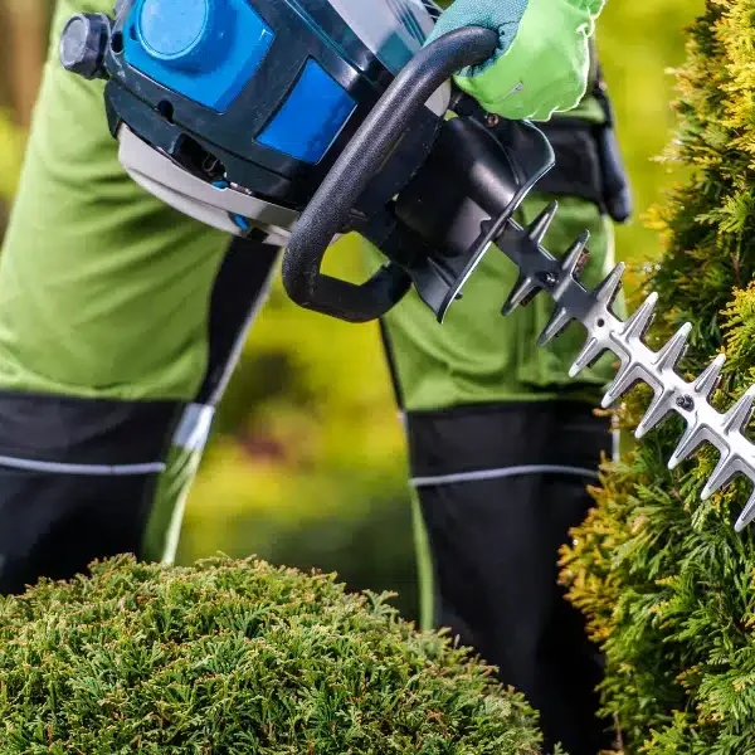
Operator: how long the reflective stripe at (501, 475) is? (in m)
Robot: 0.16 metres
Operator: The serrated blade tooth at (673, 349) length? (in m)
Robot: 0.04 metres
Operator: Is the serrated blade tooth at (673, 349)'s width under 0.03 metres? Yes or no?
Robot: Yes
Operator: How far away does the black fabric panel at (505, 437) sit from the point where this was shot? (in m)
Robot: 1.48 metres
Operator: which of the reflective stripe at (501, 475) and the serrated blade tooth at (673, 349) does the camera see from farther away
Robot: The reflective stripe
